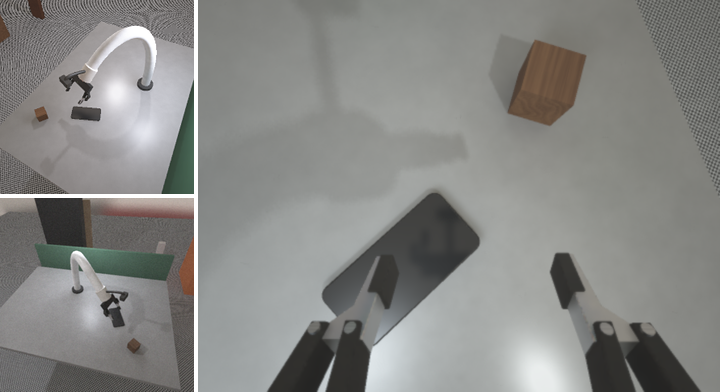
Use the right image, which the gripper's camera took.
> Is the distance from the camera to pixel (684, 311) greater than the distance to the block at (546, 83)?
yes
> Give the 3D distance separating the phone at (417, 256) and the block at (546, 83). Round it.
20 centimeters
> Please report the distance between the lens and the phone at (417, 256). Round it.
23 centimeters
> Would you say pixel (692, 48) sits under 200 centimeters away from the camera?
yes
